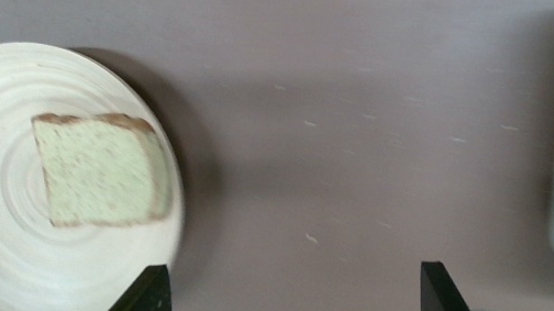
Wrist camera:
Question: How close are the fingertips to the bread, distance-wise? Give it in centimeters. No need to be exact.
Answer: about 31 centimeters

